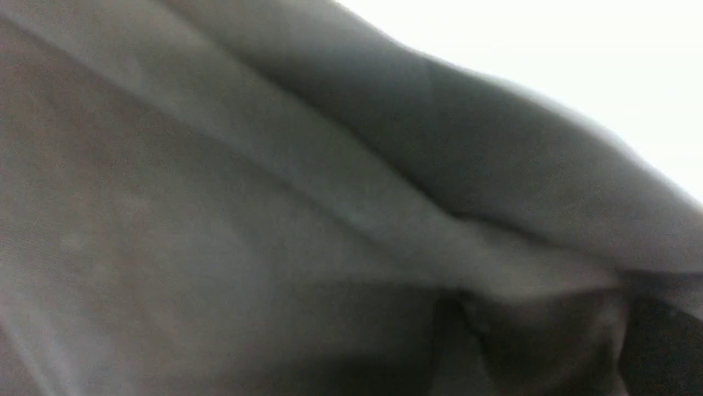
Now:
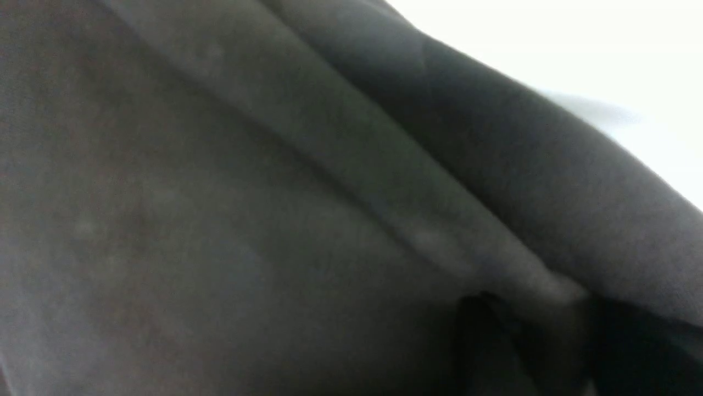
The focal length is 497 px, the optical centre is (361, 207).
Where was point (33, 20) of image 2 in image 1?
[5, 77]
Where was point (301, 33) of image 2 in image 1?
[231, 51]
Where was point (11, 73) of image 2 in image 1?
out of view
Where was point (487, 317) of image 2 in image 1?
on the gripper
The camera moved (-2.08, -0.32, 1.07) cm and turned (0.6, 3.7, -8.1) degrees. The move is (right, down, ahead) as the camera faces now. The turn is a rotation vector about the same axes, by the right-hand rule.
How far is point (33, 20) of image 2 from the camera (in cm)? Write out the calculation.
Match in image 1: (5, 77)
Lens distortion: small
Without the rotation = (5, 77) rotated by (-0.6, -3.7, 8.1) degrees = (-22, 23)
Shift in x = -22 − 33 = -55 px
Pixels from centre = -22 − 361 = -383 px
Depth = (focal length × move right − pixels from centre × move ahead) / shift = (497 × (-2.08) − (-383) × 1.07) / (-55) = (-1033.76 − (-409.81)) / (-55) = -623.95 / (-55) = 11.3 cm
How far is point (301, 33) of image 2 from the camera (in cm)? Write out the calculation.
Match in image 1: (231, 51)
Lens distortion: small
Without the rotation = (231, 51) rotated by (-0.6, -3.7, 8.1) degrees = (220, 35)
Shift in x = 220 − 301 = -81 px
Pixels from centre = 220 − 361 = -141 px
Depth = (focal length × move right − pixels from centre × move ahead) / shift = (497 × (-2.08) − (-141) × 1.07) / (-81) = (-1033.76 − (-150.87)) / (-81) = -882.89 / (-81) = 10.9 cm
